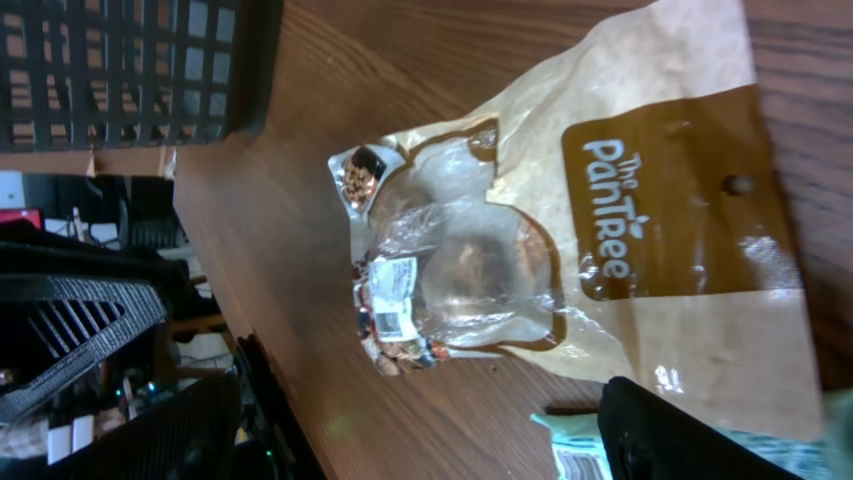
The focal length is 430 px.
[INFO] sideways alignment to the packet near (573, 246) (centimeters; count right as positive): 6
[INFO] the packet near (573, 246) depth along approach from the gripper tips (centimeters): 9
